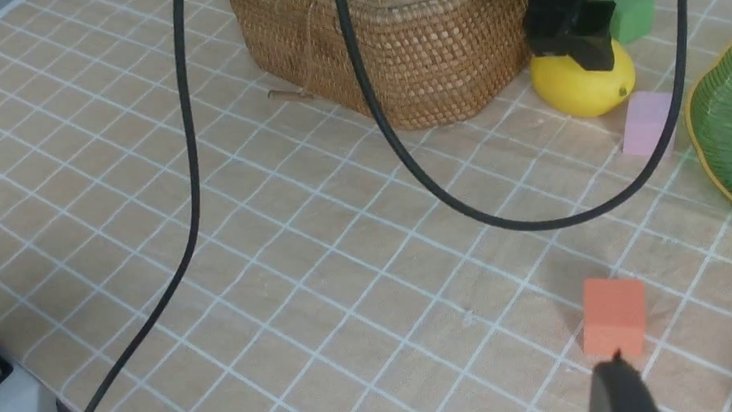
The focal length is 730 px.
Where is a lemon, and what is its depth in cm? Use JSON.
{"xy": [582, 92], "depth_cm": 56.1}
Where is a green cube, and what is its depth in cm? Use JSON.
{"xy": [636, 6], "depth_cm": 62.0}
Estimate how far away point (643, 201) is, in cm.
53.5
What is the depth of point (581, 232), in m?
0.527
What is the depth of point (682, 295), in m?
0.482
